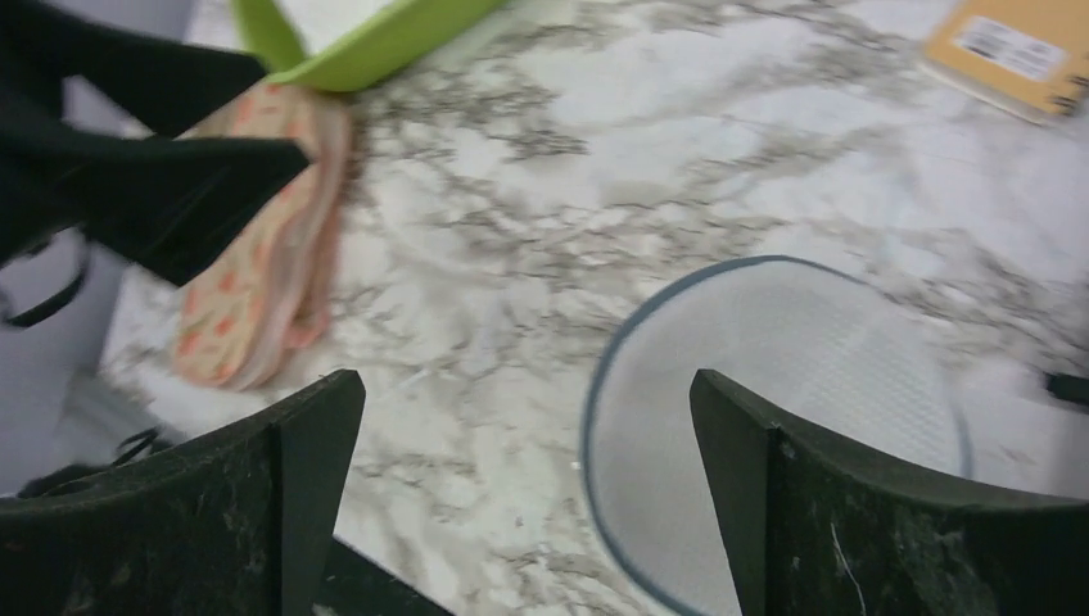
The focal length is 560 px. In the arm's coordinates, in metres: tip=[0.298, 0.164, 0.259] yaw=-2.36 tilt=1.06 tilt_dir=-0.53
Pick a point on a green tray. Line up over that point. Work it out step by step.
Green tray: at (394, 44)
Spot straight below the gripper: (632, 379)
Gap right in the image ≈ -0.218 m
Gap up in the image ≈ 0.273 m
Image right, in the arm's axes = (cos(yaw), sin(yaw)) = (cos(-2.36), sin(-2.36)) = (-0.710, -0.704)
Image up, in the arm's axes = (-sin(yaw), cos(yaw)) = (0.704, -0.710)
Move = gap right × image right + gap up × image up = -0.218 × (-0.710, -0.704) + 0.273 × (0.704, -0.710) = (0.347, -0.040) m
Target = tip + move = (0.298, 0.164) + (0.347, -0.040) = (0.645, 0.124) m
Distance to move = √(0.347² + (-0.040)²) = 0.349 m
Lined up before the move (within 0.02 m)? 0.349 ≥ 0.02, so no
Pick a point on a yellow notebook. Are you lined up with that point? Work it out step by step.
Yellow notebook: at (1007, 48)
Spot straight below the gripper: (632, 379)
Gap right in the image ≈ 0.185 m
Gap up in the image ≈ 0.182 m
Image right, in the arm's axes = (cos(yaw), sin(yaw)) = (cos(-2.36), sin(-2.36)) = (-0.710, -0.704)
Image up, in the arm's axes = (-sin(yaw), cos(yaw)) = (0.704, -0.710)
Move = gap right × image right + gap up × image up = 0.185 × (-0.710, -0.704) + 0.182 × (0.704, -0.710) = (-0.003, -0.259) m
Target = tip + move = (0.298, 0.164) + (-0.003, -0.259) = (0.295, -0.095) m
Distance to move = √((-0.003)² + (-0.259)²) = 0.259 m
Lined up (within 0.02 m)? 0.259 ≥ 0.02, so no
